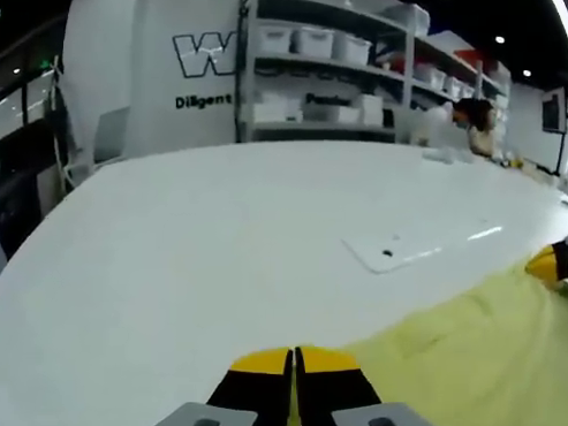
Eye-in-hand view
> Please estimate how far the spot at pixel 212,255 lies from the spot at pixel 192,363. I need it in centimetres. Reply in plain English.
The real-world distance between the spot at pixel 212,255 and the spot at pixel 192,363 is approximately 11.1 cm.
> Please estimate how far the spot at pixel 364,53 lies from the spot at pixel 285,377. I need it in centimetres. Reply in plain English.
The real-world distance between the spot at pixel 364,53 and the spot at pixel 285,377 is approximately 229.5 cm.
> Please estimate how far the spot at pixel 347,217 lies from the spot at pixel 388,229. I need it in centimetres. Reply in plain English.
The real-world distance between the spot at pixel 347,217 and the spot at pixel 388,229 is approximately 5.2 cm.
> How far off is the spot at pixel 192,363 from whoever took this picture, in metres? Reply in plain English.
The camera sees the spot at pixel 192,363 at a depth of 0.116 m.
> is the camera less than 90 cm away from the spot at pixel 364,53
No
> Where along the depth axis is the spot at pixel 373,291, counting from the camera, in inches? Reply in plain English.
The spot at pixel 373,291 is at a depth of 6.8 in.
